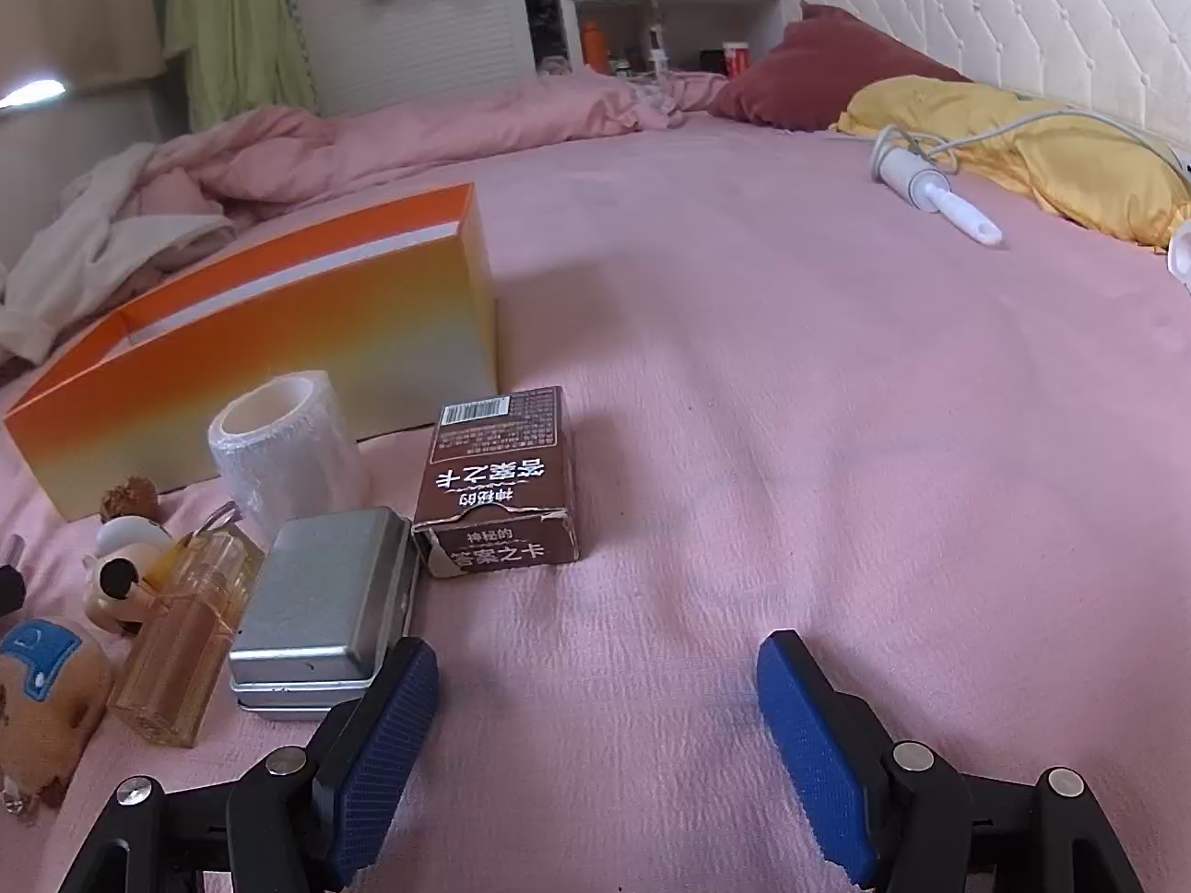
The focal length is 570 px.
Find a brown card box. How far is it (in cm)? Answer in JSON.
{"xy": [496, 480], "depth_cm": 14.1}
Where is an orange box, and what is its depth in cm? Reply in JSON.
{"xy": [378, 297], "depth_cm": 16.5}
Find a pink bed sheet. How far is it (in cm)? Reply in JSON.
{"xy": [1039, 513], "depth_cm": 12.2}
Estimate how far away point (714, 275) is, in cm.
26.4
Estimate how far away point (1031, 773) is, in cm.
7.5
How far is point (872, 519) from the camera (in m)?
0.132
